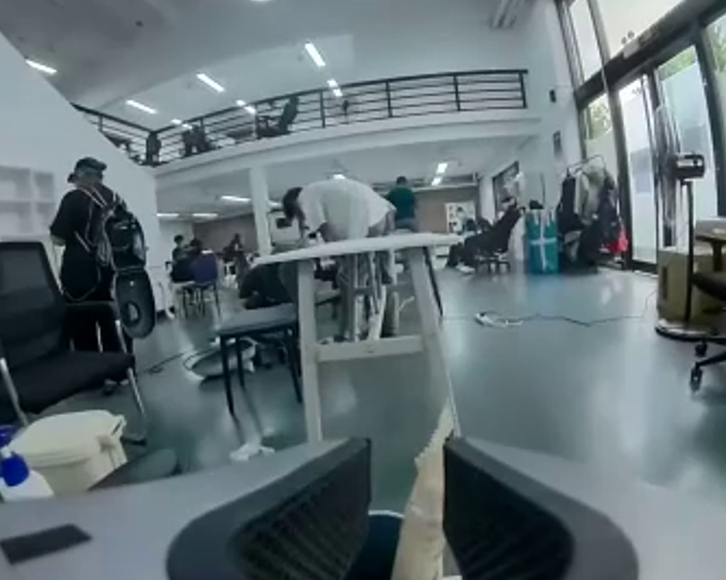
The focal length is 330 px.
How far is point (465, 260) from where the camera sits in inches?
201.02

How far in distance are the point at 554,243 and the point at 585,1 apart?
11.817ft

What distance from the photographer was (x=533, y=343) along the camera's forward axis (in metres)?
1.863

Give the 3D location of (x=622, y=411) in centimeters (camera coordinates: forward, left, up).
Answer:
(102.3, -101.2, -49.6)

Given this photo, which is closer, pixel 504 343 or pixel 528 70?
pixel 504 343

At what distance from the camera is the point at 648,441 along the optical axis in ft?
2.693

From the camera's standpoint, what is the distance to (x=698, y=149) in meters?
1.948

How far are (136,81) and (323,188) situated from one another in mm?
7034

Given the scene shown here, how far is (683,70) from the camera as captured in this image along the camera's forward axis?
1868 millimetres

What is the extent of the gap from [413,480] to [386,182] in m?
6.904

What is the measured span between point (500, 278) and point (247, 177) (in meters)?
5.411

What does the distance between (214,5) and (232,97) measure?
6.500ft

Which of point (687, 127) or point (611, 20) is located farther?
point (611, 20)

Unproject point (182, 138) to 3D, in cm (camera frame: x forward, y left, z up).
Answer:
(634.5, 393.2, 316.9)

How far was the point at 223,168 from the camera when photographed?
602.9 cm

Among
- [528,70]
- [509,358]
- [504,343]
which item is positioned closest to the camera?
[509,358]

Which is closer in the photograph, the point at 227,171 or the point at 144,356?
the point at 144,356

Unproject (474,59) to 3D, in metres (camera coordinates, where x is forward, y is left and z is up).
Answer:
(5.122, -1.961, 4.315)

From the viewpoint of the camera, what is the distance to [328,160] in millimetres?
6315

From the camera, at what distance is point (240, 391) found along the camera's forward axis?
1.786m

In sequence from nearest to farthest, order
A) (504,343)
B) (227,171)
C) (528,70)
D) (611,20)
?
(504,343), (611,20), (528,70), (227,171)

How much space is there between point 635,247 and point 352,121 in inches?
205.34

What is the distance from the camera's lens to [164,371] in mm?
2241
